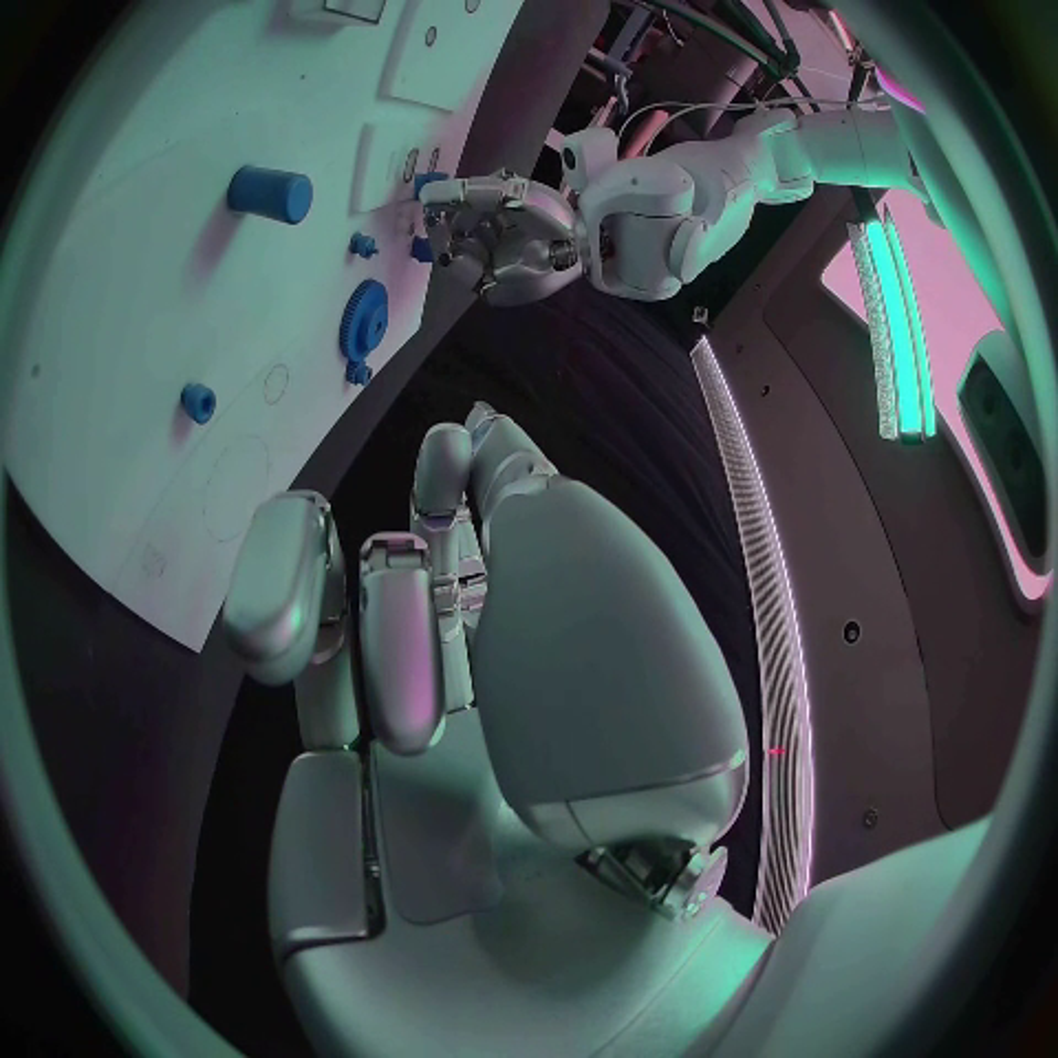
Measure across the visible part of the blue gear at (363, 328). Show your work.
Physical size ≈ 7.5 cm
Opposite edges: (363, 283), (363, 382)
Apparent size = 382 - 283 = 99 px
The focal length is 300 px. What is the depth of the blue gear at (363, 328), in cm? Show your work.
Distance from the camera = focal length × physical size / apparent size = 300 × 7.5 / 99 = 22.7 cm
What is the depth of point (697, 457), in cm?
142.2
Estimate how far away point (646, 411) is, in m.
1.30
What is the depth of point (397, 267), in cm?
23.9
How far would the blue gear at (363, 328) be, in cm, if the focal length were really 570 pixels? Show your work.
Distance from the camera = focal length × physical size / apparent size = 570 × 7.5 / 99 = 43.2 cm
